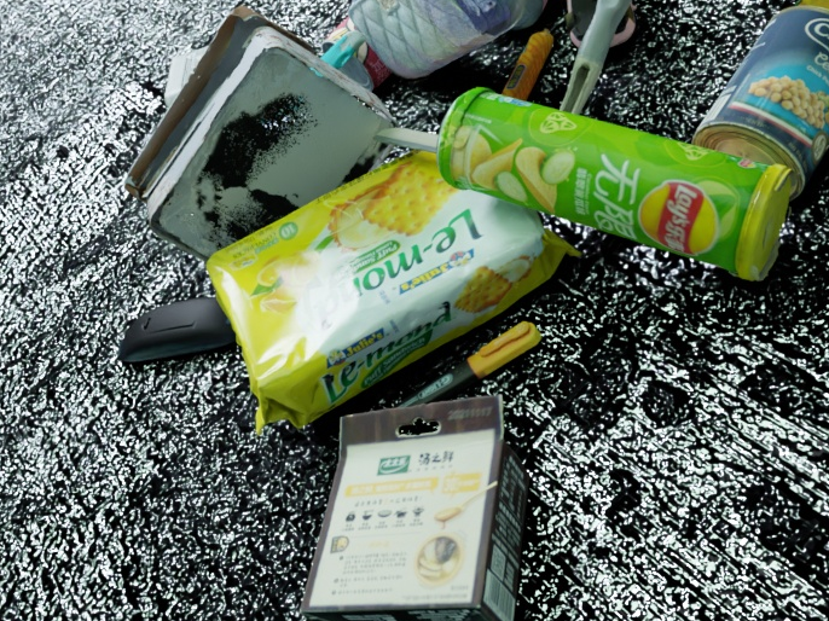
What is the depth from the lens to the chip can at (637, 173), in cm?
70.5
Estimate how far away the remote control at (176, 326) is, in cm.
91.3
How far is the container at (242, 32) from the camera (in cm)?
108.5
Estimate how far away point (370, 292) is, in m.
0.755
